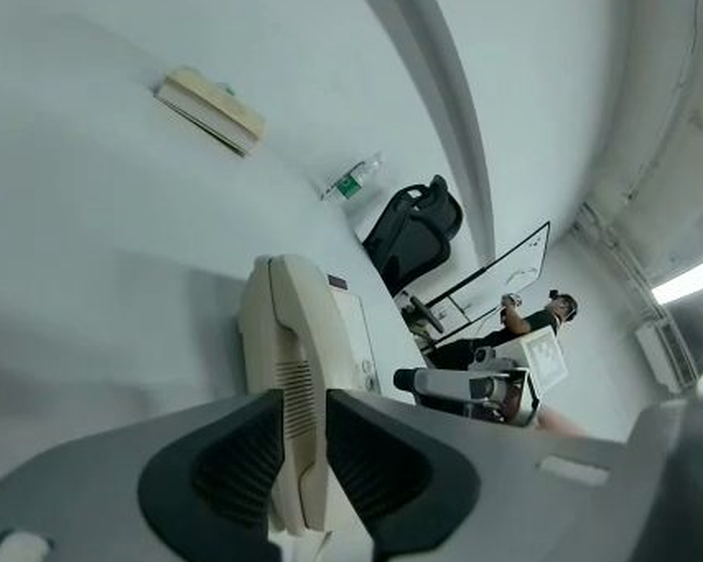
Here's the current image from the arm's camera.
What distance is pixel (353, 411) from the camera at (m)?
0.083
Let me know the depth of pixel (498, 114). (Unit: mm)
1053
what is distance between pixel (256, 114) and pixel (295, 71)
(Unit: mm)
366
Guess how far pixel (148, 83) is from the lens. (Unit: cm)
29.5
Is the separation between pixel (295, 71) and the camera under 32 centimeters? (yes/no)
no
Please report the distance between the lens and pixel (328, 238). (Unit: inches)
23.5
